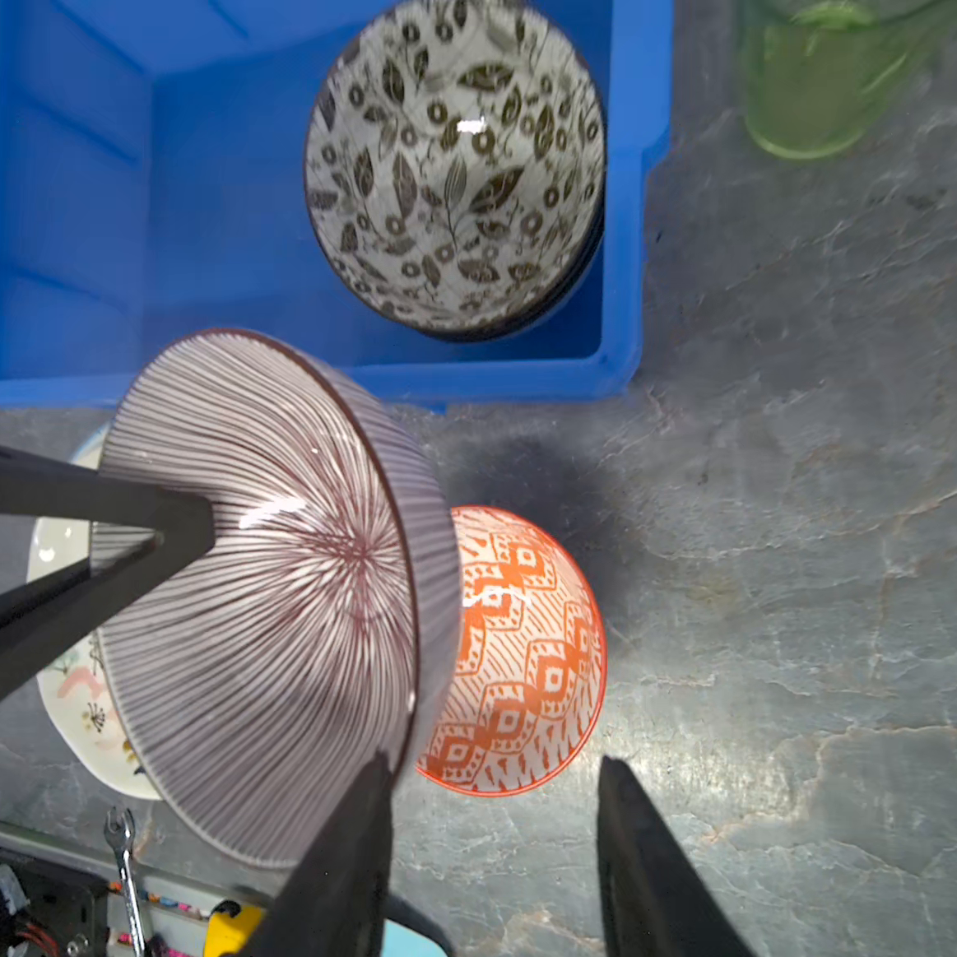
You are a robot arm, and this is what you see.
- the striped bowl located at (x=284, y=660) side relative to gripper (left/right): left
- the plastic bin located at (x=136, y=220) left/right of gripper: left
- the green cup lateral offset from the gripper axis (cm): right by 11.2
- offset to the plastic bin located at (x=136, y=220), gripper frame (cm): left by 24.5 / up by 6.2 / forward by 36.3
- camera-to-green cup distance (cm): 18.2
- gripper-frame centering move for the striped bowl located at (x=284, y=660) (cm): left by 6.2 / down by 3.5
